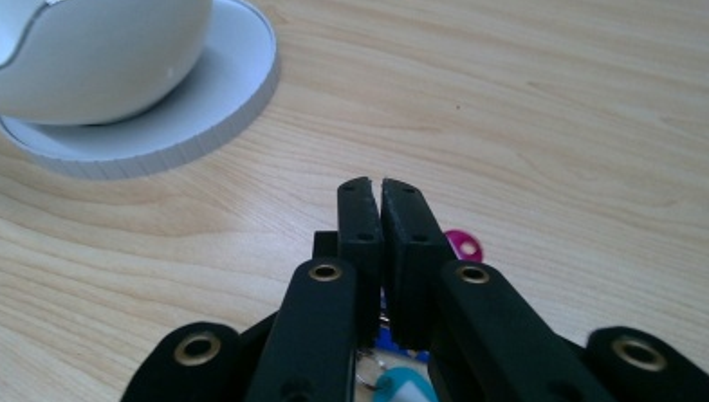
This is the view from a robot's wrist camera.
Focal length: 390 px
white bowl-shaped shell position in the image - column 78, row 36
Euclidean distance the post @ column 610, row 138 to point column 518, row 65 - Not visible.
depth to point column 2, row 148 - 21.5 cm.
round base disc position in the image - column 186, row 109
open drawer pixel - Not in view.
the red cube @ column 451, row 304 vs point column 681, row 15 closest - Not in this picture.
